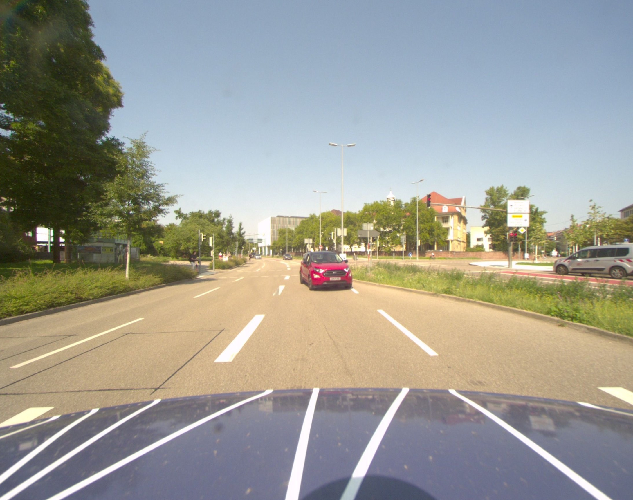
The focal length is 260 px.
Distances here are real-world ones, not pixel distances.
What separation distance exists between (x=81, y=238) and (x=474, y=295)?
72.3 ft

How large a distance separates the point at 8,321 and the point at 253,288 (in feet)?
25.3

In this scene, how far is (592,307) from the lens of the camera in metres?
5.85

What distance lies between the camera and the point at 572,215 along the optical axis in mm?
28589

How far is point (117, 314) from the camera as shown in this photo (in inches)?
307

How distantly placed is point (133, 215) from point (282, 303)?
849 cm

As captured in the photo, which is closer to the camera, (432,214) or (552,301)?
(552,301)

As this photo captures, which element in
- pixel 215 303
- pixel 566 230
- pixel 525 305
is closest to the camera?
pixel 525 305

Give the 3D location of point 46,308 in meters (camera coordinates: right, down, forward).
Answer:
(-7.64, 1.65, 7.45)

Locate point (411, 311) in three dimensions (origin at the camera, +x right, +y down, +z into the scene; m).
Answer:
(2.62, 1.71, 7.23)

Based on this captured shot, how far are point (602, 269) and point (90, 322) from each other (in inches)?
876

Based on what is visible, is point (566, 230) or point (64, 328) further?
point (566, 230)

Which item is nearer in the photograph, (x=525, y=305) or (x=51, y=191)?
(x=525, y=305)

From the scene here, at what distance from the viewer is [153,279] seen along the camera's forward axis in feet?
42.8

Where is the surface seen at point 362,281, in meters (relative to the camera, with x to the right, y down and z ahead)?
(2.33, 1.58, 13.16)

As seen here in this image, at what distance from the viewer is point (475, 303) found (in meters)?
7.24

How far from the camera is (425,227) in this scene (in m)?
77.5

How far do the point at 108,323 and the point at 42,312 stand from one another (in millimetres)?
2322

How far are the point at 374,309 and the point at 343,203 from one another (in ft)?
64.4

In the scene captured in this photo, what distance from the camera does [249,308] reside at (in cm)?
816

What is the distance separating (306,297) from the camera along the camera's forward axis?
970 cm

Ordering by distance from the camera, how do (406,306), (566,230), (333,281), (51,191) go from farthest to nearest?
1. (566,230)
2. (51,191)
3. (333,281)
4. (406,306)

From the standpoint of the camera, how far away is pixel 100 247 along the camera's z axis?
924 inches
